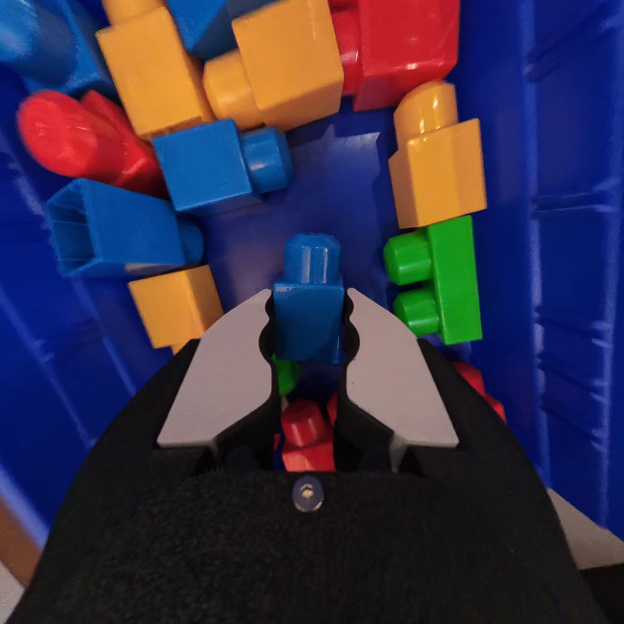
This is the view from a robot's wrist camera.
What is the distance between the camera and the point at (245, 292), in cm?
It's about 16.6 cm away.
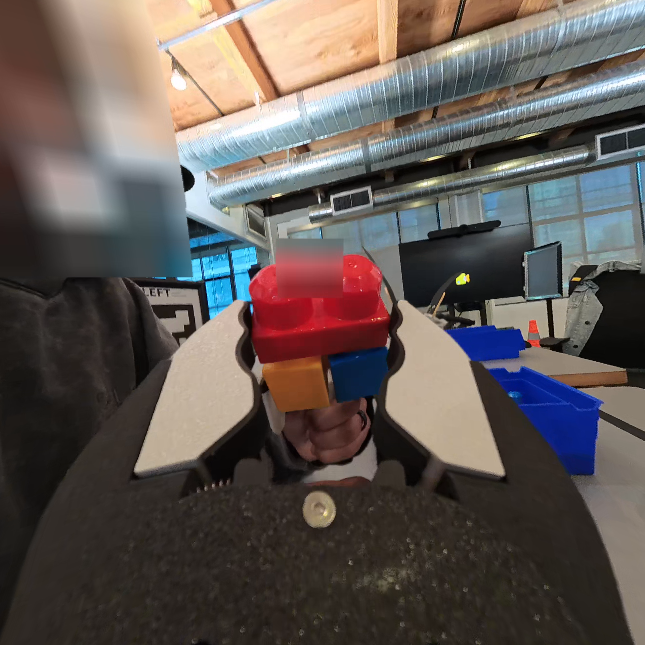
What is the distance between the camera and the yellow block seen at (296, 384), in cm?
It's about 14.2 cm away.
